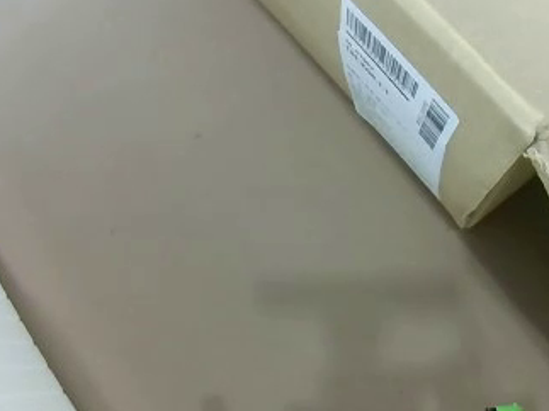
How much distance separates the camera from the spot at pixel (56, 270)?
I'd say 27.4 centimeters.

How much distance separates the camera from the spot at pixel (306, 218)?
I'd say 26.0 centimeters.

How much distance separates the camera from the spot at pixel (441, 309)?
I'd say 24.3 centimeters.

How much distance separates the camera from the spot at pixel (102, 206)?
I'd say 27.6 centimeters.

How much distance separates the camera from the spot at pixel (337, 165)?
I'd say 26.2 centimeters.

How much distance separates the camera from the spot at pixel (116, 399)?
I'd say 25.7 centimeters.

